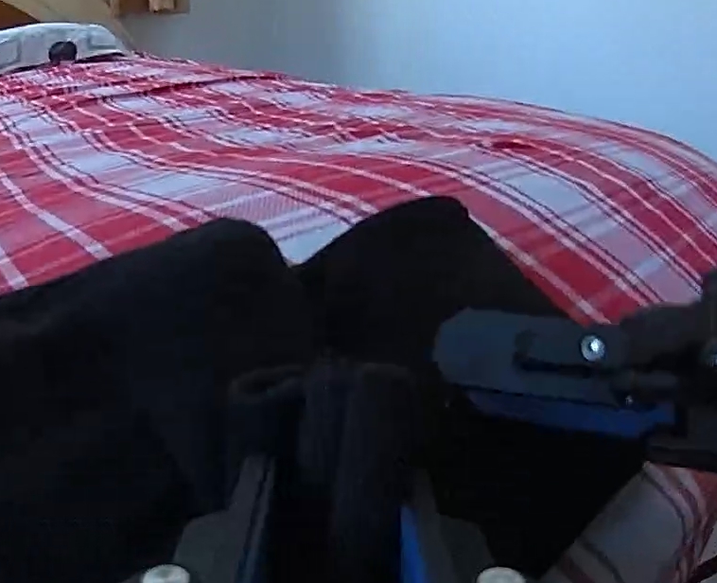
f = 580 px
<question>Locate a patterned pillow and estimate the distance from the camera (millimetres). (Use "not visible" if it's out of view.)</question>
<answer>(17, 50), 1222 millimetres</answer>
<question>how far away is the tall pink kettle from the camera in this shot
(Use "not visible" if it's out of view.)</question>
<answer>not visible</answer>
